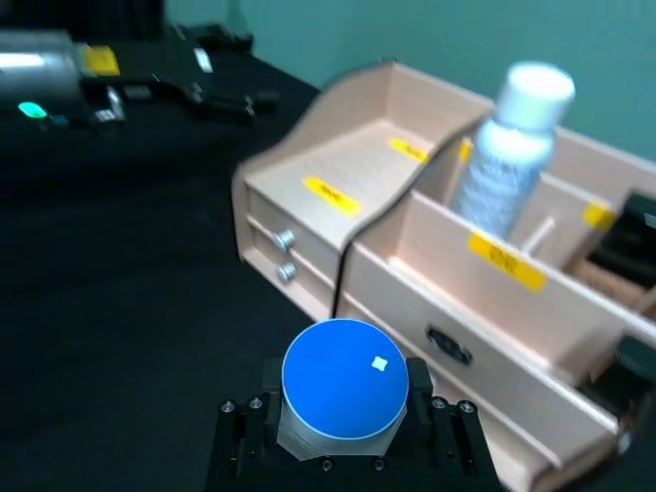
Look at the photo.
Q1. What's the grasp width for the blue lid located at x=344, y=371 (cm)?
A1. Roughly 4.6 centimetres.

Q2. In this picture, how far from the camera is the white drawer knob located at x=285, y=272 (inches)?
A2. Close to 12.6 inches.

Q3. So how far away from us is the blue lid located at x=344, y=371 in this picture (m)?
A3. The depth is 0.150 metres.

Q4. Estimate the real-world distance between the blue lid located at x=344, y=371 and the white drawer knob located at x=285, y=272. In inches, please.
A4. Looks like 7.0 inches.

